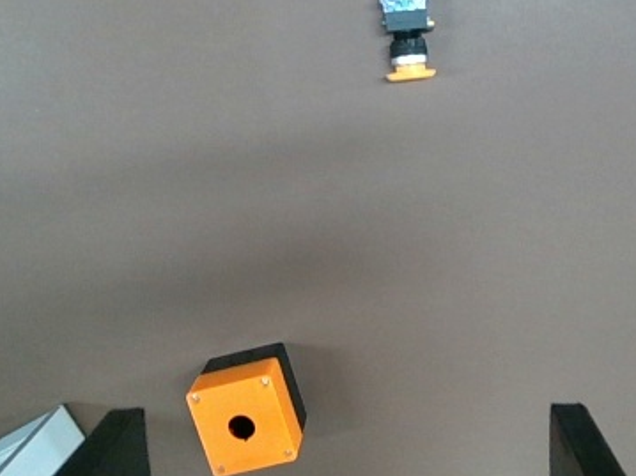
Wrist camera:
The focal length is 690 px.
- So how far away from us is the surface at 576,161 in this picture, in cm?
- About 54.1 cm.
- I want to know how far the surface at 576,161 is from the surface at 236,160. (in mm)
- About 282 mm.
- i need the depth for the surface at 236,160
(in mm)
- About 579 mm.
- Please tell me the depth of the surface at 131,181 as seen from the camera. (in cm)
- About 59.7 cm.
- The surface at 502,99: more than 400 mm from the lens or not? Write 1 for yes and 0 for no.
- 1
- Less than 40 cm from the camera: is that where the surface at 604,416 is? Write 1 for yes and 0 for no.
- 0
